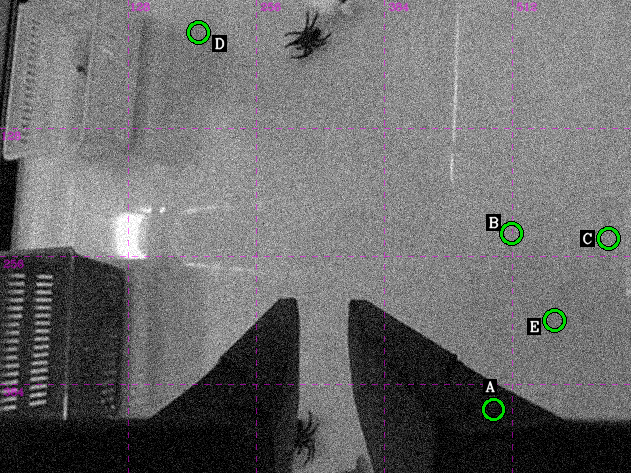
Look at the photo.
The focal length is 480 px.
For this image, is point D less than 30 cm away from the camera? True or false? False
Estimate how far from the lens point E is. 24.3 cm
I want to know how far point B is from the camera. 25.6 cm
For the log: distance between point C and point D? 32.1 cm
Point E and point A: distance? 20.6 cm
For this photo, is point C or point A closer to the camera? Point A
